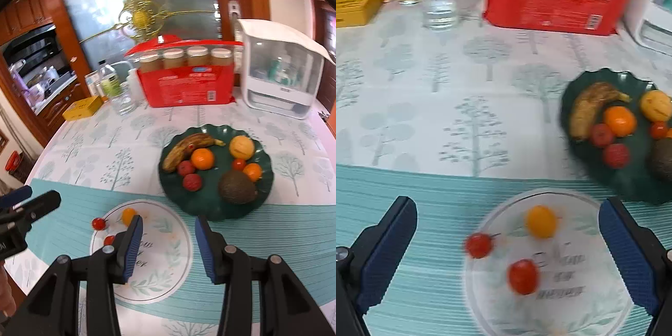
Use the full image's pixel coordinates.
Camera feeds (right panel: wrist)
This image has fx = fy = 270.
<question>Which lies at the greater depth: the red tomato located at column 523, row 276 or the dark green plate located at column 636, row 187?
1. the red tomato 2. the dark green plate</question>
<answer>2</answer>
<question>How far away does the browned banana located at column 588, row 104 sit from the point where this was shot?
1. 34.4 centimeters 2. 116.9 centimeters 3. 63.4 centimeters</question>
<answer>1</answer>
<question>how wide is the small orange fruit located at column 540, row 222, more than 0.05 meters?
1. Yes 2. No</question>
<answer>2</answer>
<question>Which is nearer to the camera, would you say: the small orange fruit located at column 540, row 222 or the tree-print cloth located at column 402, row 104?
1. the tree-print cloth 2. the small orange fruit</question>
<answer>2</answer>
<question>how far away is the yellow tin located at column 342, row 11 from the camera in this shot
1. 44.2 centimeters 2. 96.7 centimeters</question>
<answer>1</answer>
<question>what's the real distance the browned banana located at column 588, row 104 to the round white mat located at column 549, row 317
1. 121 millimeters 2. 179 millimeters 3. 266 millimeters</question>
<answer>3</answer>
